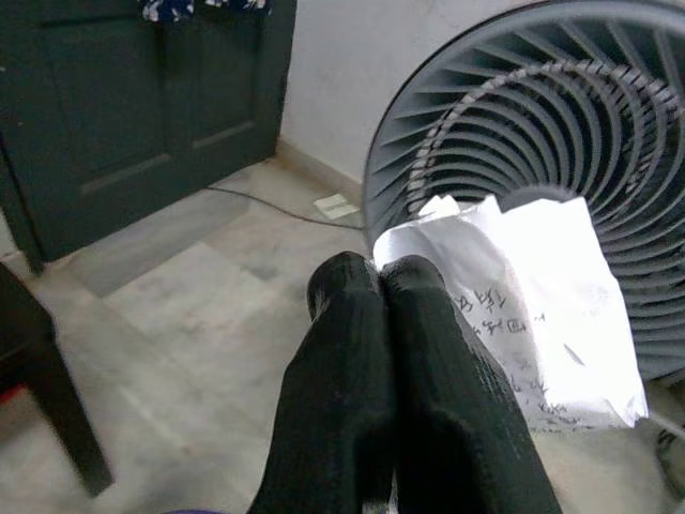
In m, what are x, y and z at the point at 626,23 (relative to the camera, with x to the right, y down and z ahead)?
(0.142, -0.115, 0.217)

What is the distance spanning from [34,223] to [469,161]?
3.070 feet

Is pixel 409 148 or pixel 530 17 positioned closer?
pixel 530 17

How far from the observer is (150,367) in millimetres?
858

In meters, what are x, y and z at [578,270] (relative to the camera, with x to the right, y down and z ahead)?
(0.056, 0.004, 0.102)

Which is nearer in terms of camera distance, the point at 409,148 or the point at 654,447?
the point at 409,148

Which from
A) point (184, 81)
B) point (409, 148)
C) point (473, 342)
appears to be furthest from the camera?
point (184, 81)

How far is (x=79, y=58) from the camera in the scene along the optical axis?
820 millimetres

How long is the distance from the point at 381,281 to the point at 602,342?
53 millimetres

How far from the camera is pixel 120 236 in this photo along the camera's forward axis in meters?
1.064

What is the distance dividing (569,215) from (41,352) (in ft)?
1.632

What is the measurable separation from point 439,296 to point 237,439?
2.698 feet

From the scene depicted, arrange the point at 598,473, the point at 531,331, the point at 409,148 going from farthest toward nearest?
the point at 598,473 > the point at 409,148 > the point at 531,331

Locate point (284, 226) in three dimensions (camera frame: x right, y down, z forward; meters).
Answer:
(-0.156, -0.074, 1.193)

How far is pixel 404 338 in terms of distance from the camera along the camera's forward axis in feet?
0.223

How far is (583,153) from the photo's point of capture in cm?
24.9

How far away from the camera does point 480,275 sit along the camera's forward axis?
0.327 ft

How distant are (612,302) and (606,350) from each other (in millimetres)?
12

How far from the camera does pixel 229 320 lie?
95.7cm

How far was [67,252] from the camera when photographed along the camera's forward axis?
983 millimetres

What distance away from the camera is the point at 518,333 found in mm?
97
